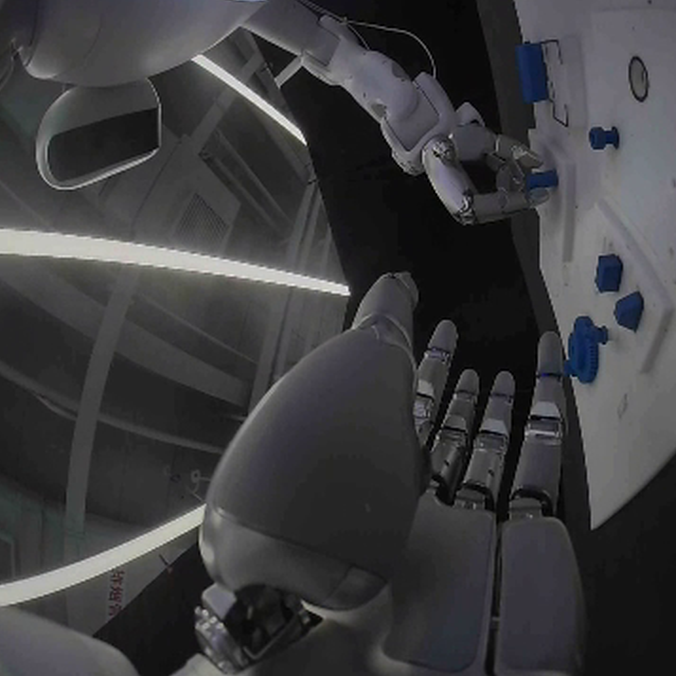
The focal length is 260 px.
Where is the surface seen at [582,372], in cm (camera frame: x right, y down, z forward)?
(25.2, 3.0, 19.0)

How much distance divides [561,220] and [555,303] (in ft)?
0.468

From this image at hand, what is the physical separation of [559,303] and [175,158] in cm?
314.9

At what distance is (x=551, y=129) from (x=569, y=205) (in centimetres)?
7.8

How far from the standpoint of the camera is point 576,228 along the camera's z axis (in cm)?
18.7

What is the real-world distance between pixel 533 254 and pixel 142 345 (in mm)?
2425

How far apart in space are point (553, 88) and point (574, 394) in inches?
10.83

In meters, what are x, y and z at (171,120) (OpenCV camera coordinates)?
(-1.811, -1.830, 2.058)

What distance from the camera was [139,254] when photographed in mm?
1199

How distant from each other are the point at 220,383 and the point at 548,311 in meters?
2.659

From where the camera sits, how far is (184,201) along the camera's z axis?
2.332 meters

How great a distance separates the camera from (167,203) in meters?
2.172

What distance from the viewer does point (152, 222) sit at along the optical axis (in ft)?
6.740

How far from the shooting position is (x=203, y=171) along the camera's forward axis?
8.146 feet

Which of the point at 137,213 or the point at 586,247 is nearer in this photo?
the point at 586,247

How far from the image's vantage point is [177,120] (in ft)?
6.926

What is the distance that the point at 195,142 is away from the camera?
2329mm

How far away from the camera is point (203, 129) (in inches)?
93.21

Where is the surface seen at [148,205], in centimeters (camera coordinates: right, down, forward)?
(-185.5, -101.1, 200.8)
